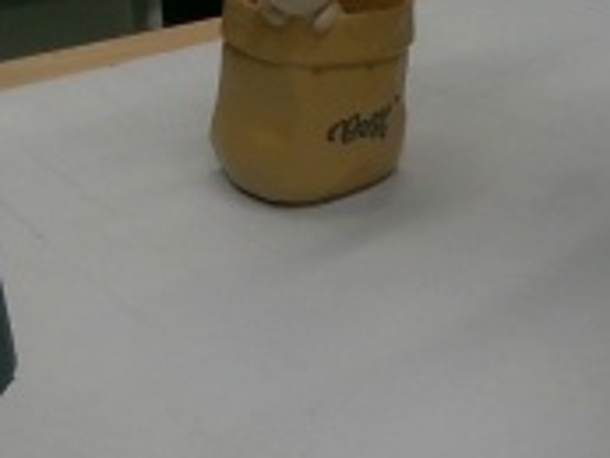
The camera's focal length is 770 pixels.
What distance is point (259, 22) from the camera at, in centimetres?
About 29.0 cm.
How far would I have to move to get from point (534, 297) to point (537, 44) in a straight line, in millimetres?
They're about 309 mm apart.
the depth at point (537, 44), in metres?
I'd estimate 0.525 m.
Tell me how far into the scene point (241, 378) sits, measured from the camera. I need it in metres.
It's 0.230 m away.
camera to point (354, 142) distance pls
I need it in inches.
It's roughly 12.3 in from the lens.
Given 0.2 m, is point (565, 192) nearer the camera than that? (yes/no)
No
